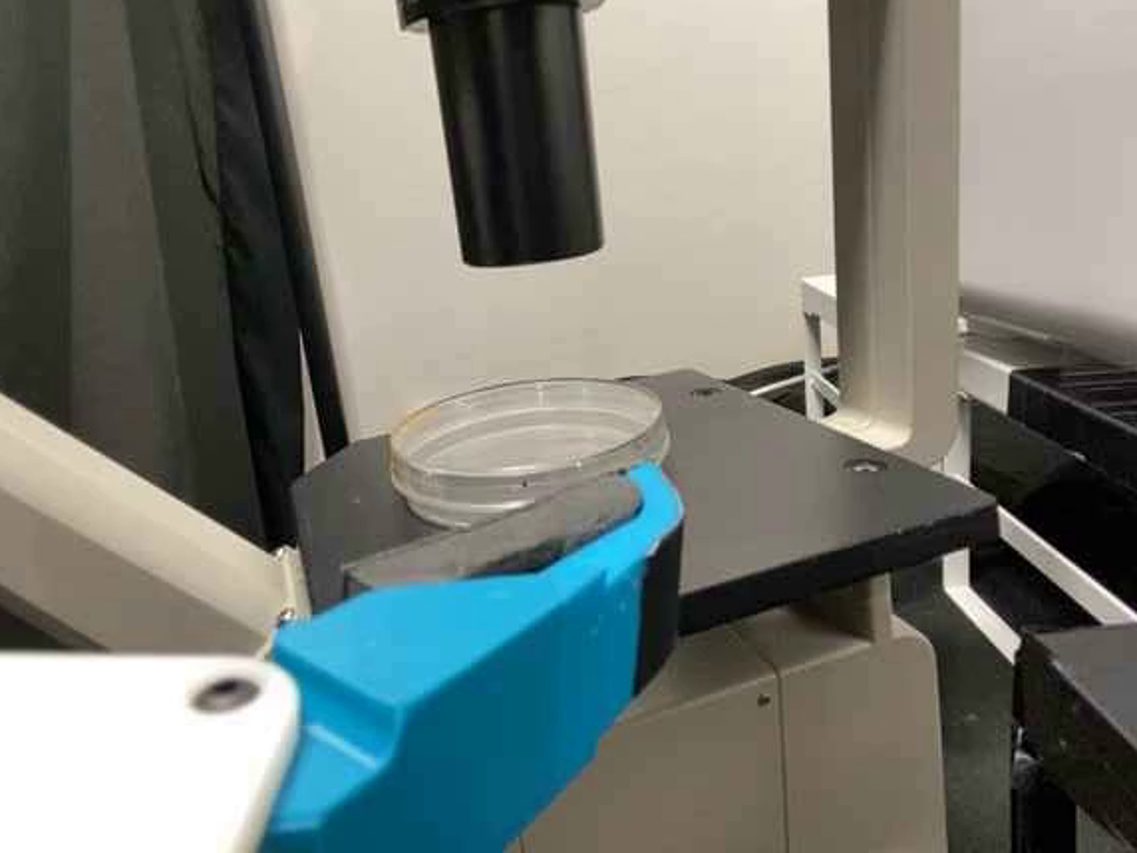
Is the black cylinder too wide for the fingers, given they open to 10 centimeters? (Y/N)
N
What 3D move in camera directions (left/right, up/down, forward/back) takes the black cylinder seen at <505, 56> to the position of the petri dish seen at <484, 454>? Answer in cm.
left: 0.8 centimeters / down: 11.4 centimeters / forward: 4.3 centimeters
